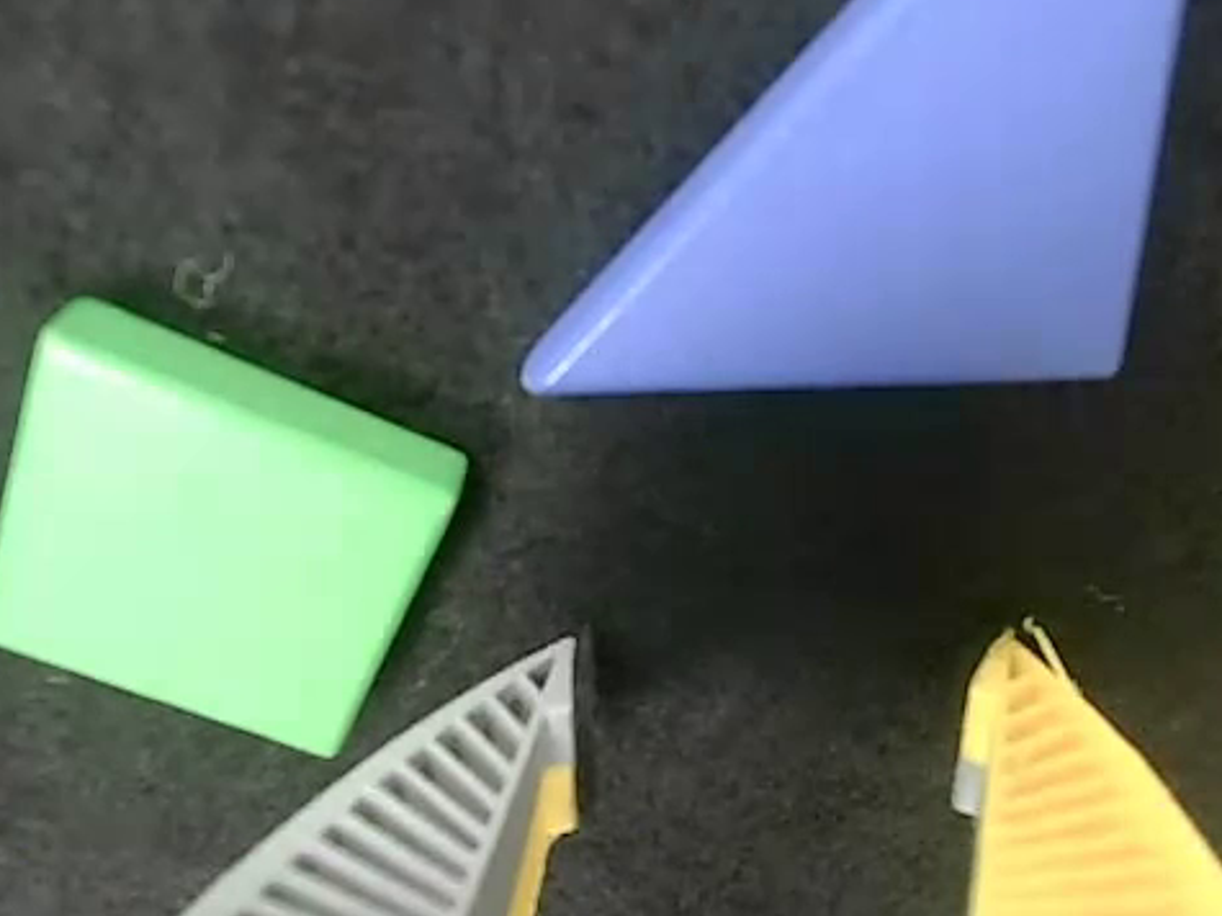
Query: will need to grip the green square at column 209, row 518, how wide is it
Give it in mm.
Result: 35 mm
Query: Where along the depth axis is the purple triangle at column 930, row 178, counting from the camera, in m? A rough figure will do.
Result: 0.09 m
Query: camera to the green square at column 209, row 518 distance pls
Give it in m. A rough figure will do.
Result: 0.10 m
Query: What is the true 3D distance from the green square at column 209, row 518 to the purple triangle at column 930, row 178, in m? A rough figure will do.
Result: 0.07 m
